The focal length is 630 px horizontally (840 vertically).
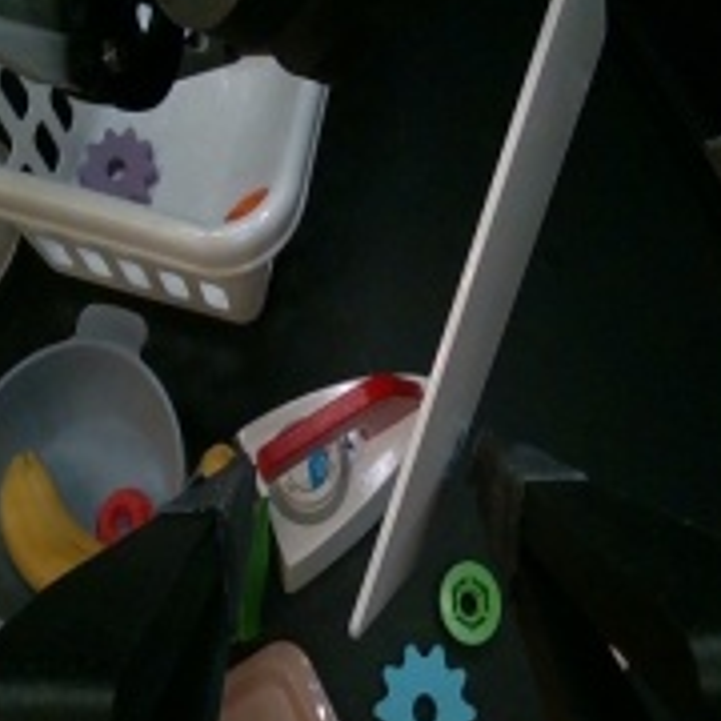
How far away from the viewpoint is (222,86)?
0.401m

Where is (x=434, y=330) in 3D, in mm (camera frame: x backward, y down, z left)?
(-372, -13, -43)

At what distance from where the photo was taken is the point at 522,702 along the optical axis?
30.7cm

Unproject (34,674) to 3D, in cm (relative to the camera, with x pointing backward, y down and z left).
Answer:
(-6.9, 2.7, 3.8)

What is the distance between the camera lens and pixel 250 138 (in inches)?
15.17

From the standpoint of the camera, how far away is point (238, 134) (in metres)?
0.387

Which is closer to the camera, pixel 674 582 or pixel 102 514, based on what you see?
pixel 674 582

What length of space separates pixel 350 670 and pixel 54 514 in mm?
157

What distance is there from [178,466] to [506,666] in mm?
178

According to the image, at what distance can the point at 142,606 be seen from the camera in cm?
8.2

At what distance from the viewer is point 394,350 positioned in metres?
0.365

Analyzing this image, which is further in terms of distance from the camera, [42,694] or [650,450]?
[650,450]

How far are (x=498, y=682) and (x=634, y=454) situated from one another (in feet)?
0.403

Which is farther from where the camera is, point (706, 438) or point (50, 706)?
point (706, 438)

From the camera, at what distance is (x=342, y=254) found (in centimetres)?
38.8

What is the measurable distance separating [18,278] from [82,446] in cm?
9.6

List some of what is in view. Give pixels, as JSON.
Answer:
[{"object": "blade", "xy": [494, 262]}]

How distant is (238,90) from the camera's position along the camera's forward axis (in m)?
0.400
